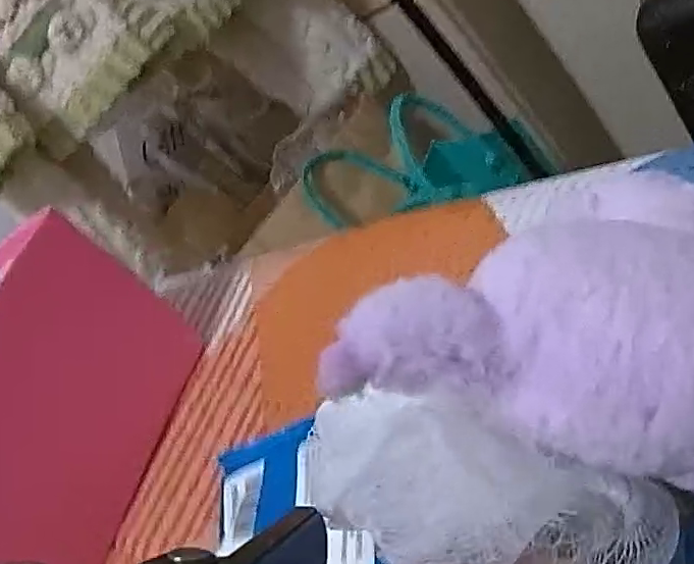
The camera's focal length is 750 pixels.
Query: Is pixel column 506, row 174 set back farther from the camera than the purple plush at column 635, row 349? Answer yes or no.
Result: yes
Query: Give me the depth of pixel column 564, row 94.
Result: approximately 110.3 centimetres
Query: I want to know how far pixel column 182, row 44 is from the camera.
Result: approximately 97.9 centimetres
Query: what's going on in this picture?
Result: a tilted view of a cluttered surface with a fluffy light purple plush, some white netting, a pink box-like object, and bags in the background.
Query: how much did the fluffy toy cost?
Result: can't tell from the photo
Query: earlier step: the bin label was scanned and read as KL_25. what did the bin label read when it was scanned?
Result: KL_25
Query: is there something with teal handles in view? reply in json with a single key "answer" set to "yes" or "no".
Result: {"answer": "yes"}
